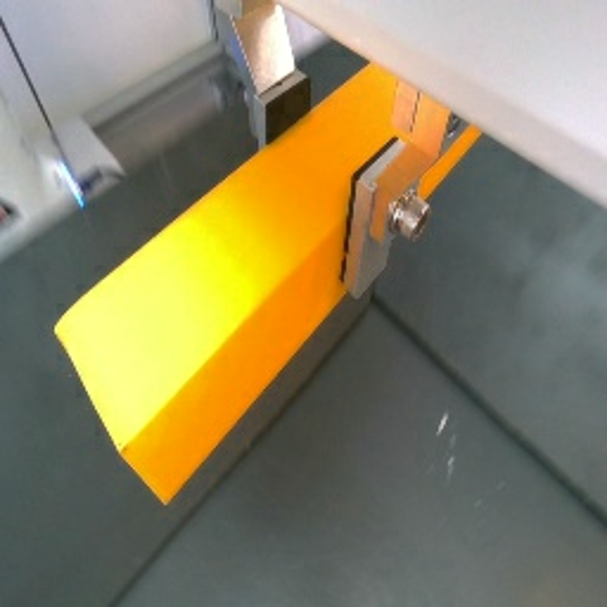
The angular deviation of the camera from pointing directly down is 38 degrees.
